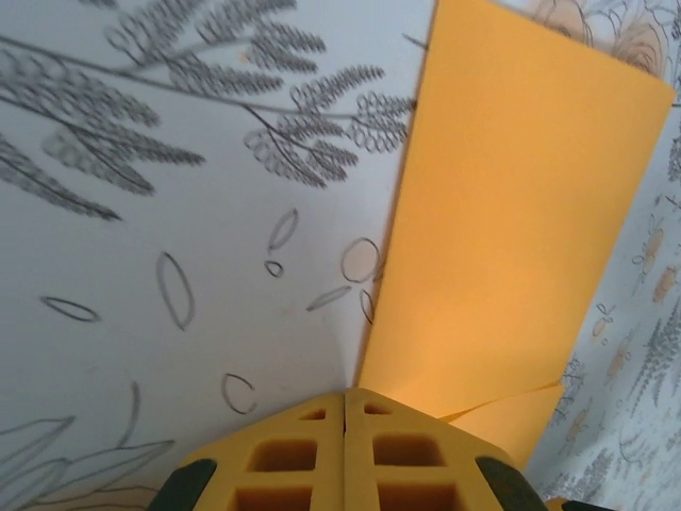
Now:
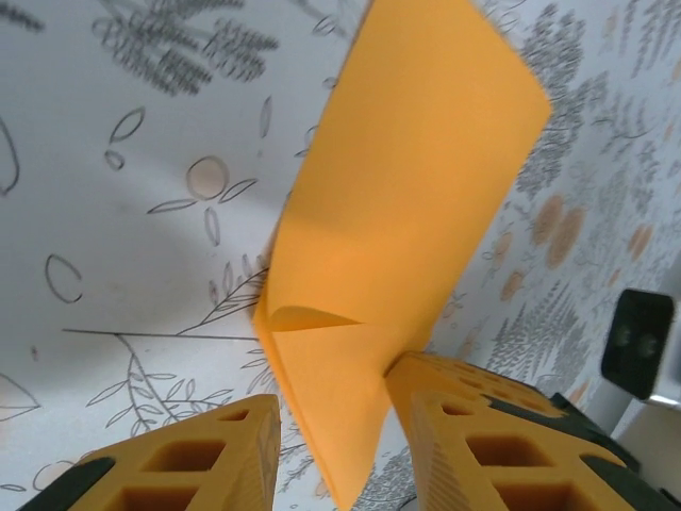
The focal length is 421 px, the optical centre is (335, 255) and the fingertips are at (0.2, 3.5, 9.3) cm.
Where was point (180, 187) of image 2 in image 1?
[335, 277]
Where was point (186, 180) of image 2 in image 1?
[340, 268]
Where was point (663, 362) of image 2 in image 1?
out of view
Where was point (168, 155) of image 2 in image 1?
[322, 249]
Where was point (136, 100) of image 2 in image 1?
[289, 203]
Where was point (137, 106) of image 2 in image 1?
[290, 209]
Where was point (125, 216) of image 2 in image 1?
[287, 319]
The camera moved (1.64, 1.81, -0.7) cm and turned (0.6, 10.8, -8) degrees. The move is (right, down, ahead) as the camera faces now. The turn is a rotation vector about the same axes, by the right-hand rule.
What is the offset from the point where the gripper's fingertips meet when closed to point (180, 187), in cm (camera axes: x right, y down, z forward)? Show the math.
In image 1: (335, 277)
Lens distortion: small
Without the rotation = (335, 277) rotated by (-0.6, -10.8, 8) degrees = (251, 276)
Shift in y = 276 - 187 = 89 px
Pixels from centre = 276 - 255 = 21 px
Depth = (focal length × move down - pixels from centre × move ahead) / shift = (421 × 1.81 - 21 × (-0.7)) / 89 = (762.01 - (-14.7)) / 89 = 776.71 / 89 = 8.7 cm
Right of the camera = (x - centre x) × depth / focal length = (180 - 335) × 8.7 / 421 = -3.2 cm
Down from the camera = (y - centre y) × depth / focal length = (187 - 255) × 8.7 / 421 = -1.4 cm
From the fingertips = (right, down, depth) - fingertips = (-3.2, -1.4, 8.7) - (0.2, 3.5, 9.3) = (-3.4, -4.9, -0.6) cm
Is that point where the fingertips would close? no
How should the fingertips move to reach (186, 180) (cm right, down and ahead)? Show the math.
In image 1: (340, 268)
Lens distortion: small
Without the rotation = (340, 268) rotated by (-0.6, -10.8, 8) degrees = (258, 268)
Shift in y = 268 - 180 = 88 px
Pixels from centre = 268 - 255 = 13 px
Depth = (focal length × move down - pixels from centre × move ahead) / shift = (421 × 1.81 - 13 × (-0.7)) / 88 = (762.01 - (-9.1)) / 88 = 771.11 / 88 = 8.8 cm
Right of the camera = (x - centre x) × depth / focal length = (186 - 335) × 8.8 / 421 = -3.1 cm
Down from the camera = (y - centre y) × depth / focal length = (180 - 255) × 8.8 / 421 = -1.6 cm
From the fingertips = (right, down, depth) - fingertips = (-3.1, -1.6, 8.8) - (0.2, 3.5, 9.3) = (-3.3, -5.1, -0.5) cm
Is that point where the fingertips would close? no
